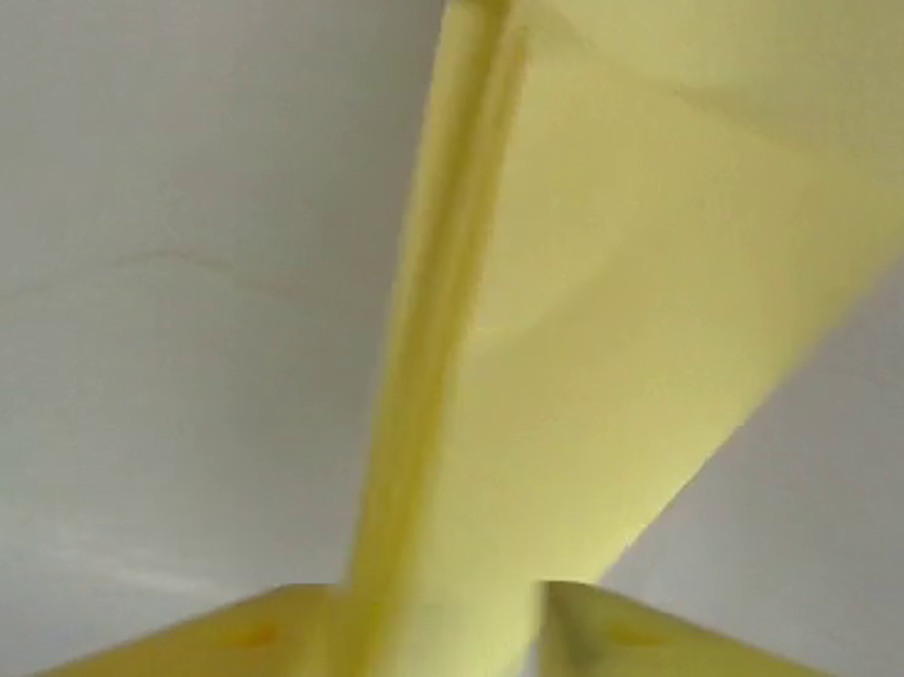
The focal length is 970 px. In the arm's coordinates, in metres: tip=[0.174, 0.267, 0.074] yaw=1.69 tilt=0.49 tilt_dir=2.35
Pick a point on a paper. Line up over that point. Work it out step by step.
Paper: pixel (708, 18)
Going straight down, the gripper lands at: (284, 440)
Gap right in the picture ≈ 0.072 m
Gap up in the picture ≈ 0.067 m
Picture right, in the arm's axes = (cos(yaw), sin(yaw)) = (cos(1.69), sin(1.69)) = (-0.119, 0.993)
Picture up, in the arm's axes = (-sin(yaw), cos(yaw)) = (-0.993, -0.119)
Move = gap right × picture right + gap up × picture up = 0.072 × (-0.119, 0.993) + 0.067 × (-0.993, -0.119) = (-0.075, 0.064) m
New position = tip + move = (0.174, 0.267) + (-0.075, 0.064) = (0.099, 0.331) m
Length of the move = √((-0.075)² + 0.064²) = 0.099 m
Lined up already (within 0.02 m)? 0.099 ≥ 0.02, so no
